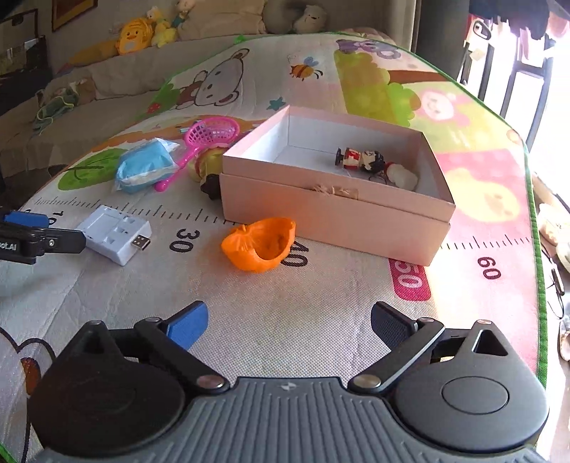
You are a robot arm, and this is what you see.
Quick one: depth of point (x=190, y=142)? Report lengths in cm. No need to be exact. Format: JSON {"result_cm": 34}
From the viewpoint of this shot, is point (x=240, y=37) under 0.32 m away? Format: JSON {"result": false}
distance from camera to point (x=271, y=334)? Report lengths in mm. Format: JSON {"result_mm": 168}
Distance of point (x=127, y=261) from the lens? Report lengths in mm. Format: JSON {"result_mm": 204}
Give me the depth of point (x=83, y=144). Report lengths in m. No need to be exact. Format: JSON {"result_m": 0.77}
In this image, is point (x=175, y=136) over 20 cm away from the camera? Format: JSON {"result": true}
